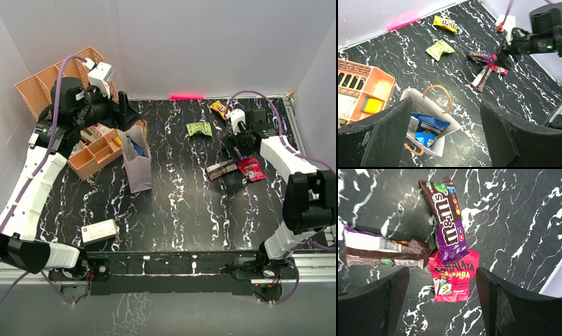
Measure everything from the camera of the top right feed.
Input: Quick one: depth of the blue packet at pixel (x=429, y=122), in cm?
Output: 32.2 centimetres
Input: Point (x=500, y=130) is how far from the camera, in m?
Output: 0.091 metres
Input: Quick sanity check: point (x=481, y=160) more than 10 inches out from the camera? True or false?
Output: true
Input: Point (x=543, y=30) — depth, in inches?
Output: 14.4 inches
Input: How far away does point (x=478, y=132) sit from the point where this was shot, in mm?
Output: 512 millimetres
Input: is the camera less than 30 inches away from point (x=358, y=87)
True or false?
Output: true
